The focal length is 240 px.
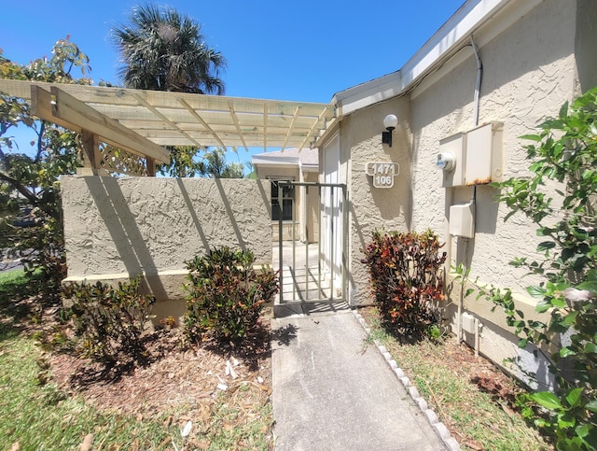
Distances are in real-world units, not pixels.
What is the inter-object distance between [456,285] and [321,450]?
2.92 metres

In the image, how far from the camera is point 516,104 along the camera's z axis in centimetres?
278

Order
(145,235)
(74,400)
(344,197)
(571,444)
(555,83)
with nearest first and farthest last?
(571,444)
(555,83)
(74,400)
(145,235)
(344,197)

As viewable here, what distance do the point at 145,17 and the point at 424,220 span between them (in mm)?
17282

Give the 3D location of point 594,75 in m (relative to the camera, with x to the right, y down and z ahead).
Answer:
(2.76, -1.40, 2.22)

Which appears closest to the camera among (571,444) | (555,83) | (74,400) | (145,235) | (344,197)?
(571,444)

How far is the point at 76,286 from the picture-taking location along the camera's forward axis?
3600mm

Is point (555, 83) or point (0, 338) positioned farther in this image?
point (0, 338)

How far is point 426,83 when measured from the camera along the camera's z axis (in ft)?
13.4

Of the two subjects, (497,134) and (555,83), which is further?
(497,134)

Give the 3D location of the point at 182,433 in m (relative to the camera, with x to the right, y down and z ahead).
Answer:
(-1.19, 2.14, 2.44)

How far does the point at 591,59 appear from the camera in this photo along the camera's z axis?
2.22 metres

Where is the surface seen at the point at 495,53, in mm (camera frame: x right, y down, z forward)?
(2501, -2176, 3016)

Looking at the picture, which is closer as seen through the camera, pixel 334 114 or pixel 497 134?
pixel 497 134

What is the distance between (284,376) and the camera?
10.4ft

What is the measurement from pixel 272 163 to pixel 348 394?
9630 mm

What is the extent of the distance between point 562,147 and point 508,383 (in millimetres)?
2907

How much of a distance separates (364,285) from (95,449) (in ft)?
14.0

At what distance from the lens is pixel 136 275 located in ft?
13.3

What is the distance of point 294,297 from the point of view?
5199 mm

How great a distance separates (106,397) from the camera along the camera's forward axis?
2.88 metres

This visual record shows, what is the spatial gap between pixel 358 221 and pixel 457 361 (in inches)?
102

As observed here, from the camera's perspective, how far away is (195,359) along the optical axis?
346 cm
